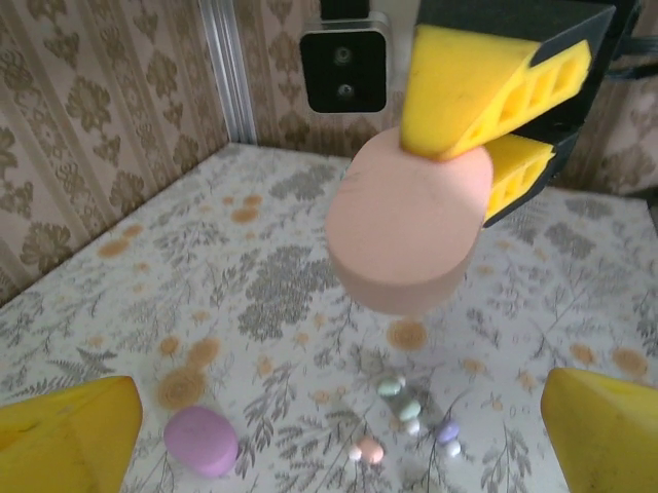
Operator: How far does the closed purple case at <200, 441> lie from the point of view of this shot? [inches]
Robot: I'd say 11.8 in.
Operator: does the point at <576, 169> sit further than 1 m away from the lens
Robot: nope
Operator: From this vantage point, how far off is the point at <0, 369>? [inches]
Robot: Roughly 15.5 in.
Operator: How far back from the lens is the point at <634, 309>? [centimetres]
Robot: Maybe 40.9 cm.
